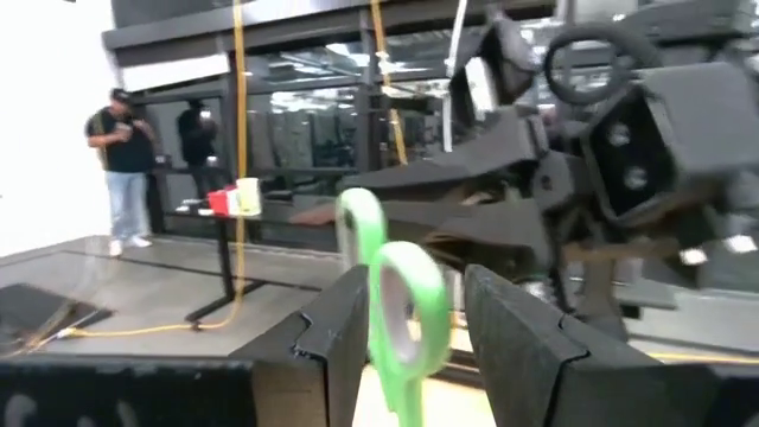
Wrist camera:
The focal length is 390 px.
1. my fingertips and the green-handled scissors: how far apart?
0.7 centimetres
